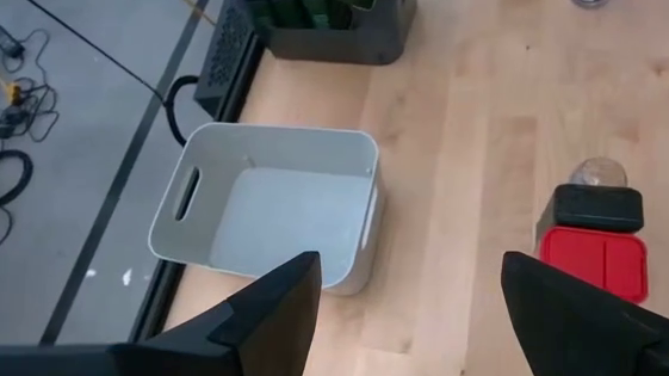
23 cm forward along the gripper axis — would that still leave it short of the red block?
(a) No
(b) Yes
a
In the approach direction, what's the distance between the fingertips and the white bin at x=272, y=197?
(a) 30.1 cm
(b) 46.9 cm
(c) 19.4 cm
a
Lateral shift needed to align the end effector with the red block?
(a) left 14.2 cm
(b) right 14.2 cm
b
